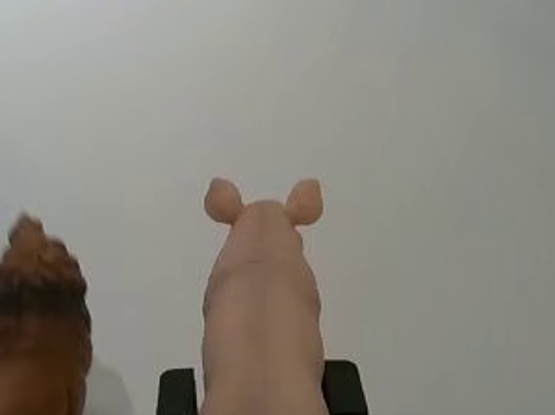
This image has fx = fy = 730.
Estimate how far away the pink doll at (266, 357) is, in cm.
16.4
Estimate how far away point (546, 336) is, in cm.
26.6
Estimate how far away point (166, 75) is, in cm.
39.2
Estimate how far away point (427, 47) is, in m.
0.417
